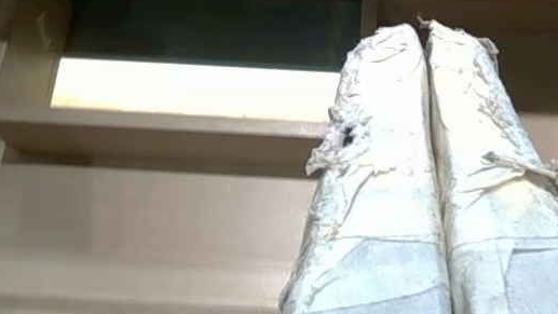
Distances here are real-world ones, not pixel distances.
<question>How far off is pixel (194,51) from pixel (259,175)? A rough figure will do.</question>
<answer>19 cm</answer>
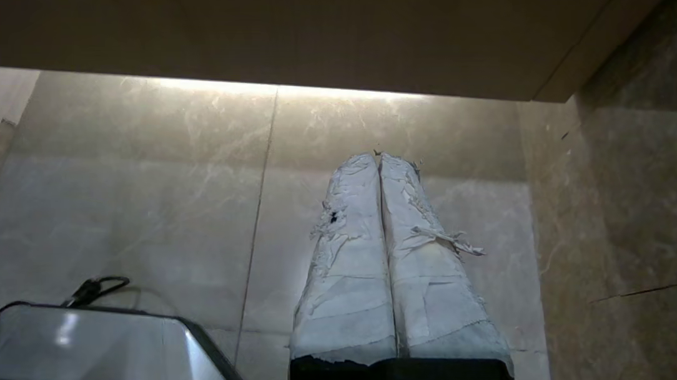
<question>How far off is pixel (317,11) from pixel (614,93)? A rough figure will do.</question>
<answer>44 cm</answer>
